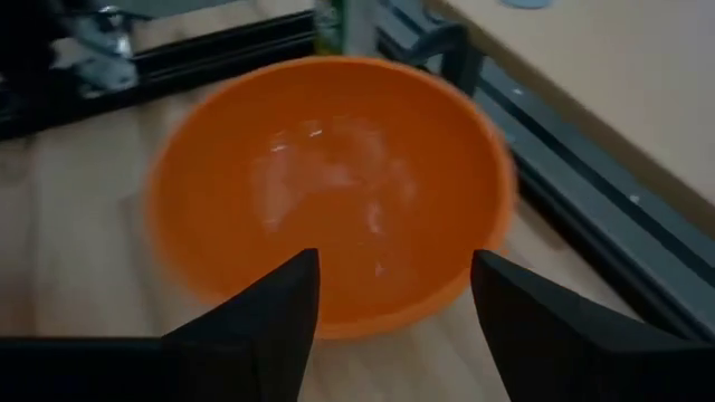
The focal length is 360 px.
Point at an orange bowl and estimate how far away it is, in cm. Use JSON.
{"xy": [324, 191], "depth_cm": 29.7}
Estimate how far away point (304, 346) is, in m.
0.089
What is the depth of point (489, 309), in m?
0.093
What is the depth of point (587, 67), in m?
0.389
